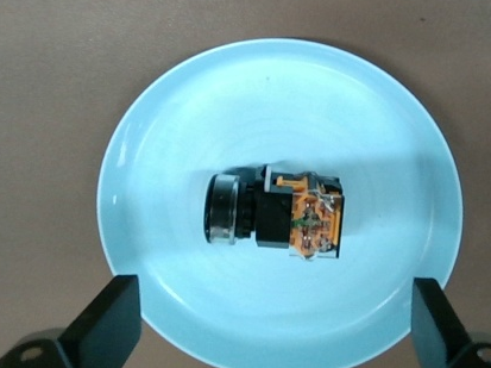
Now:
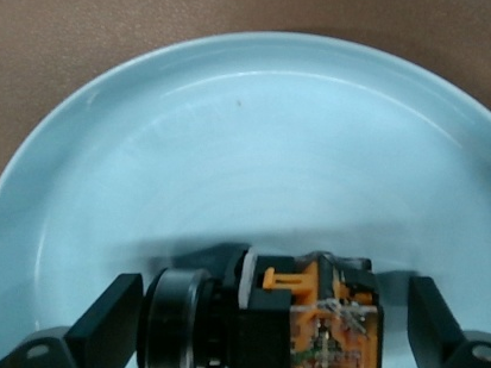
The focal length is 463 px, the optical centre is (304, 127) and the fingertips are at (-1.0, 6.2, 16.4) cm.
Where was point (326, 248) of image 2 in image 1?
[313, 169]
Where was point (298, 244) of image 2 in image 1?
[297, 166]
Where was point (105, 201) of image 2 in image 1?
[180, 133]
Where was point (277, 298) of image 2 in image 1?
[285, 189]
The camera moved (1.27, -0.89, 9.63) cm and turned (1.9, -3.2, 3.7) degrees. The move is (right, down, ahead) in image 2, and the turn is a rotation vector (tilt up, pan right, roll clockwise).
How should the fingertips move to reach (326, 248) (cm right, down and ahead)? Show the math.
In image 1: (313, 169)
Lens distortion: small
Without the rotation = (313, 169) rotated by (-1.9, 3.2, -3.7) degrees = (342, 183)
Shift in y = 183 − 248 = -65 px
Pixels from centre = 183 − 127 = 56 px
Depth = (focal length × move down − pixels from centre × move ahead) ÷ shift = (463 × (-0.89) − 56 × 9.63) ÷ (-65) = (-412.07 − 539.28) ÷ (-65) = -951.35 ÷ (-65) = 14.6 cm
Right of the camera = (x − centre x) × depth ÷ focal length = (326 − 304) × 14.6 ÷ 463 = 0.7 cm
Down from the camera = (y − centre y) × depth ÷ focal length = (248 − 127) × 14.6 ÷ 463 = 3.8 cm
Offset = (right, down, depth) − fingertips = (0.7, 3.8, 14.6) − (-1.0, 6.2, 16.4) = (1.7, -2.4, -1.8) cm
Between the fingers? no
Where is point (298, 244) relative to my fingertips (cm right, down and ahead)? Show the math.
In image 1: (297, 166)
Lens distortion: small
Without the rotation = (297, 166) rotated by (-1.9, 3.2, -3.7) degrees = (326, 181)
Shift in y = 181 − 244 = -63 px
Pixels from centre = 181 − 127 = 54 px
Depth = (focal length × move down − pixels from centre × move ahead) ÷ shift = (463 × (-0.89) − 54 × 9.63) ÷ (-63) = (-412.07 − 520.02) ÷ (-63) = -932.09 ÷ (-63) = 14.8 cm
Right of the camera = (x − centre x) × depth ÷ focal length = (298 − 304) × 14.8 ÷ 463 = -0.2 cm
Down from the camera = (y − centre y) × depth ÷ focal length = (244 − 127) × 14.8 ÷ 463 = 3.7 cm
Offset = (right, down, depth) − fingertips = (-0.2, 3.7, 14.8) − (-1.0, 6.2, 16.4) = (0.8, -2.5, -1.6) cm
Between the fingers? no
